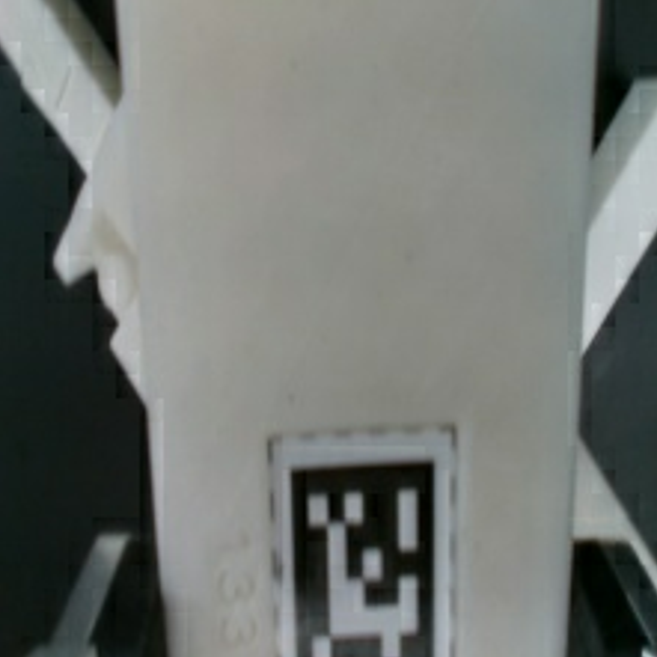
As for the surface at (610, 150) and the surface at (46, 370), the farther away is the surface at (46, 370).
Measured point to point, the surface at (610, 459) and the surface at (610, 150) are 3 inches apart.
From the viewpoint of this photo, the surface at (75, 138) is 8 inches away.
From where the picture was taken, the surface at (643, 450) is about 9 inches away.
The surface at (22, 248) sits 9 inches from the camera.
